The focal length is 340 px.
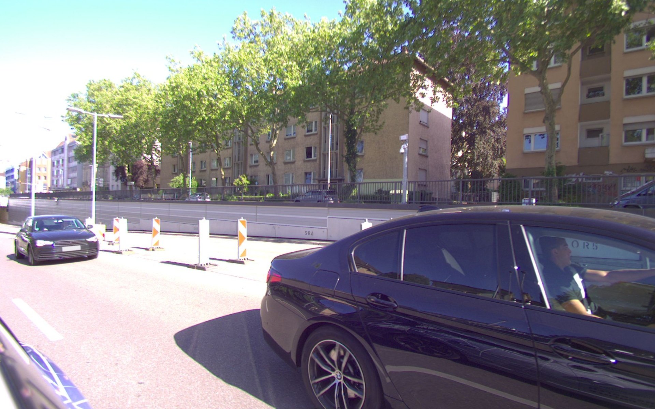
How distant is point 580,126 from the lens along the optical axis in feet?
75.3

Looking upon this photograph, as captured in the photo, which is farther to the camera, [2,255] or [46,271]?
[2,255]

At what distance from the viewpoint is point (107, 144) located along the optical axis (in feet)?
163

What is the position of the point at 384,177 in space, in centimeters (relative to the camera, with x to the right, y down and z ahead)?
(573, -235, 3117)

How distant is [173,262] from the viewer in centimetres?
996

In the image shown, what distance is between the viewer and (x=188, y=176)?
55.5m

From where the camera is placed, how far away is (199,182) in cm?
5317

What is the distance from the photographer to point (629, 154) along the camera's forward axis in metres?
20.2

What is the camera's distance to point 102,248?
1446 cm

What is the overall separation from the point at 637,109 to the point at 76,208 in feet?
198

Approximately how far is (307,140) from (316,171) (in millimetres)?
3712

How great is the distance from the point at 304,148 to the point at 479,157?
20663 millimetres

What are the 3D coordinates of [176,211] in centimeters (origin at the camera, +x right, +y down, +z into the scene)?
(-1218, 63, 2845)

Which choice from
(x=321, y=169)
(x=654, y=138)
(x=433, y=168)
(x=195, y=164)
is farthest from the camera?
(x=195, y=164)

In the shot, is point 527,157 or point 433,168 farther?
point 433,168

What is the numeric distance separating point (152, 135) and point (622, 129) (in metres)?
43.2

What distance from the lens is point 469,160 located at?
1571 inches

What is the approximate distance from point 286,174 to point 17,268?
31137 millimetres

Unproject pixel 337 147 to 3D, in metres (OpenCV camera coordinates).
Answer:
(1.66, -6.03, 37.96)

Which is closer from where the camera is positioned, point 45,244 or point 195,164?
point 45,244

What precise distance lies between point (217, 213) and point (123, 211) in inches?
711

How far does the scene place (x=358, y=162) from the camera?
2754 centimetres

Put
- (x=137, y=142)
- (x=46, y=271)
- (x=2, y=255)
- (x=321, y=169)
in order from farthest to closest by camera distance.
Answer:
(x=137, y=142) > (x=321, y=169) > (x=2, y=255) > (x=46, y=271)
